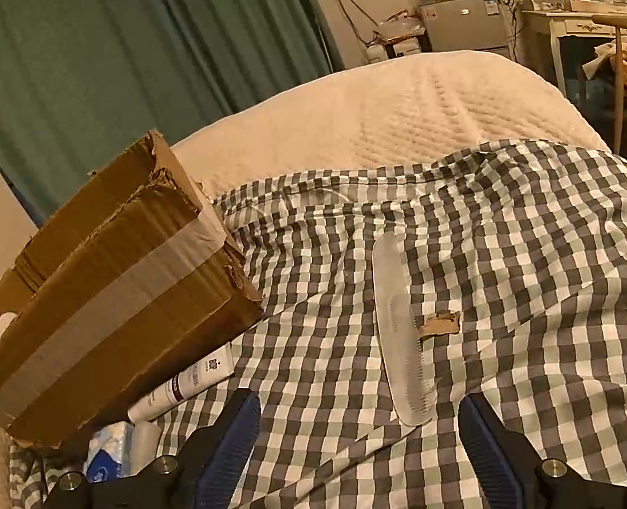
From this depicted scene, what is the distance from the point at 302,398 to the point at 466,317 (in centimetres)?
12.0

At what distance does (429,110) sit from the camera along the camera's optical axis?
1.188ft

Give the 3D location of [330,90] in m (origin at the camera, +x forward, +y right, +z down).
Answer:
(0.516, 0.019, -0.261)

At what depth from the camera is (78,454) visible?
0.248 metres

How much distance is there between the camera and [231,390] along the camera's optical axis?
0.242 meters

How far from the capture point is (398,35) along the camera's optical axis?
1.498 metres

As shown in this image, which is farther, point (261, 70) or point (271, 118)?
point (261, 70)

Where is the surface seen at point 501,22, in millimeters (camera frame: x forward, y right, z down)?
(1312, 870, -1226)

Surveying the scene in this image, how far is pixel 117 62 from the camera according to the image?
153.0 cm

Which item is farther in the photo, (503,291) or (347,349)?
(347,349)

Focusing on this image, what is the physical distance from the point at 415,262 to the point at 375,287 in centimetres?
3.6

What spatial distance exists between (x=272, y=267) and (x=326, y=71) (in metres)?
2.173

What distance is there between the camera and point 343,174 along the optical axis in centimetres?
36.2

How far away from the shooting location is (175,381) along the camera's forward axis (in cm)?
25.7

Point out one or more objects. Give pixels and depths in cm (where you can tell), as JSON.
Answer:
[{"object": "cardboard scrap", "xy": [437, 326], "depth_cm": 21.6}, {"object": "tube", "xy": [189, 380], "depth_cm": 25.3}, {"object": "box", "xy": [103, 291], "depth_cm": 20.8}, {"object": "clear comb", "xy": [400, 331]}]

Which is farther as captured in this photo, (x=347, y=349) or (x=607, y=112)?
(x=607, y=112)

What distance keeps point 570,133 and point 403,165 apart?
17.5 centimetres

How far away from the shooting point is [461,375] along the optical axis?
0.180 metres
